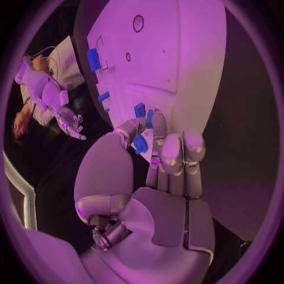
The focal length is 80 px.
farther from lens, the spot at x=141, y=114 or the small blue block near x=141, y=144:
the small blue block near x=141, y=144
the spot at x=168, y=114 camera distance:
12.5 cm
3D distance between the small blue block near x=141, y=144 and the spot at x=141, y=114:
9.9 cm
distance between the spot at x=181, y=76 and the spot at x=177, y=100:
2.8 cm
est. distance the spot at x=207, y=144 to the spot at x=203, y=114:
4.2 cm
Distance (the spot at x=168, y=114, the spot at x=192, y=100):
4.5 cm
the spot at x=177, y=100 camera range:
10.3 cm
the spot at x=181, y=76 camera range:
8.1 cm
